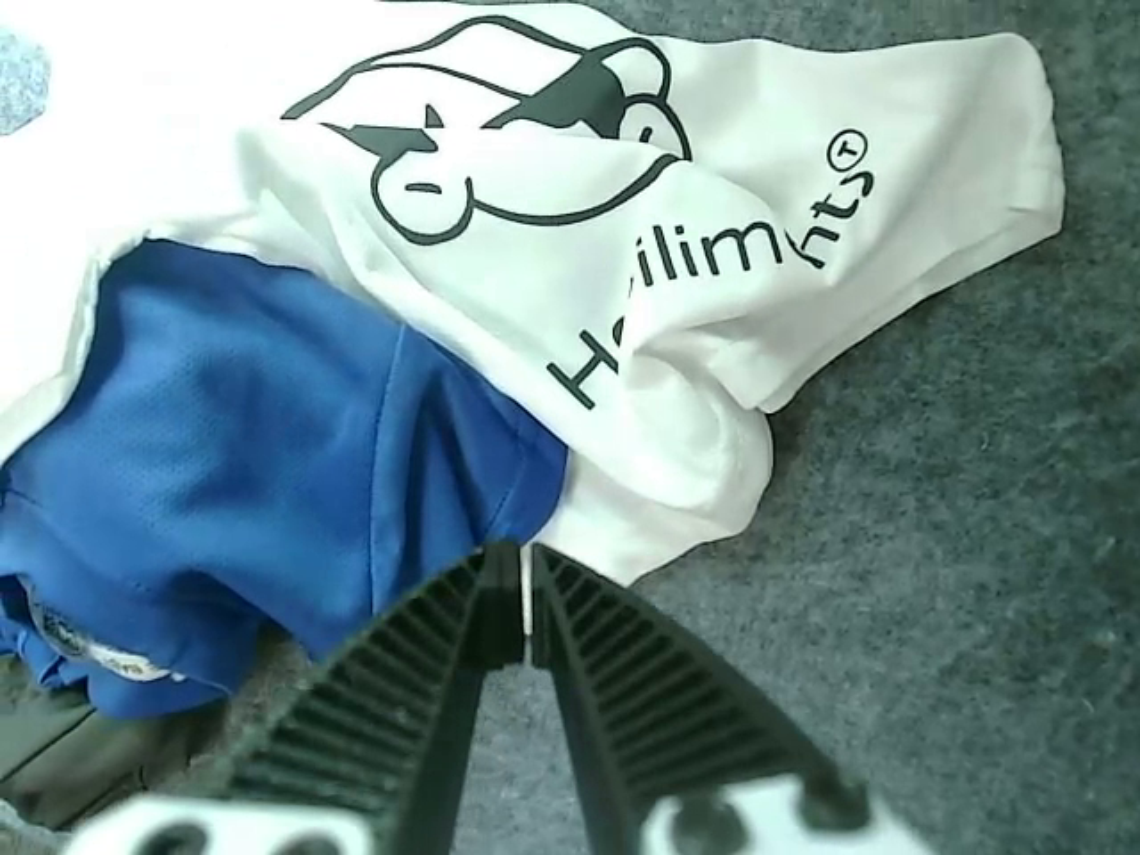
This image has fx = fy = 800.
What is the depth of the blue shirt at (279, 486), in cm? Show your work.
Physical size ≈ 12.3 cm
Edges: (160, 713), (374, 306)
Apparent size = √((374 − 160)² + (713 − 306)²) = 460 px
Depth = focal length × physical size ÷ apparent size = 800 × 12.3 ÷ 460 = 21.4 cm
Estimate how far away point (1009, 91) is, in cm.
21.4
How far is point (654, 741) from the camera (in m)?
0.087
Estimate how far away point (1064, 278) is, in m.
0.233
